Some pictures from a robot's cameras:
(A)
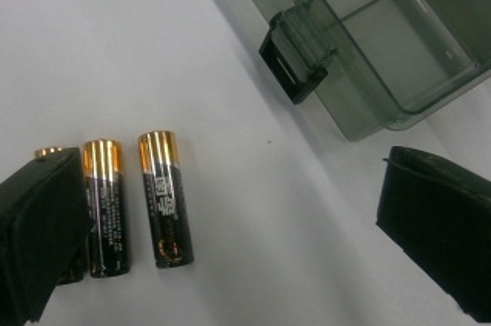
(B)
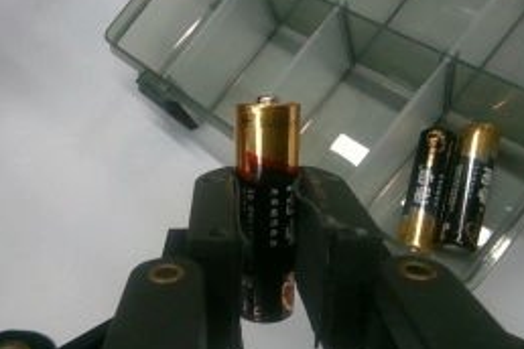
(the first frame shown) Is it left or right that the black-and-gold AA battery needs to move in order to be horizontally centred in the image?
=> right
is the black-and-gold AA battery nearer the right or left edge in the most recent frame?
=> right
